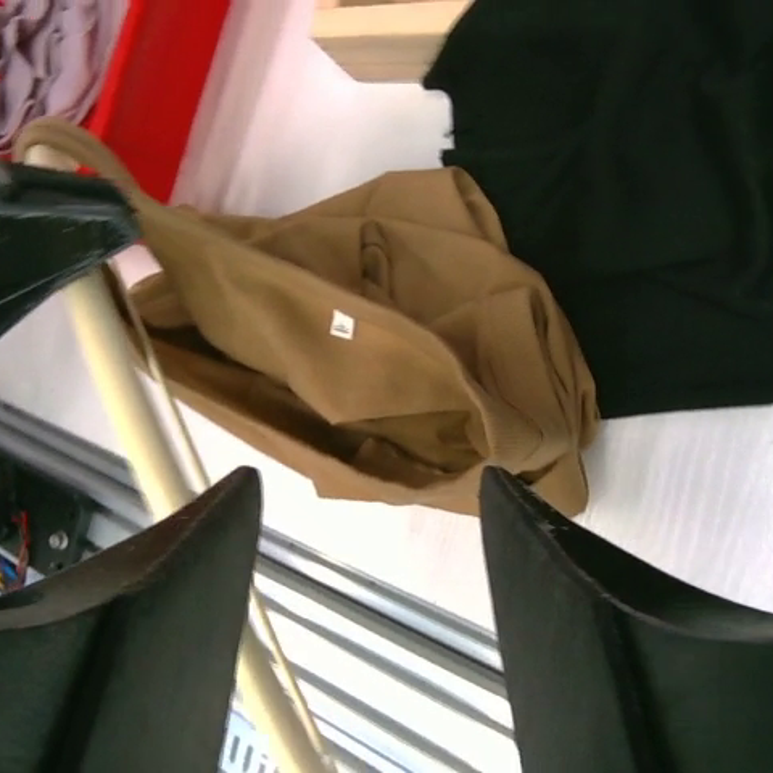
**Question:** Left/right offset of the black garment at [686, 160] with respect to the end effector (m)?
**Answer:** right: 0.131

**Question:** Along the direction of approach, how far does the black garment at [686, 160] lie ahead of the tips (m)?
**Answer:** 0.162

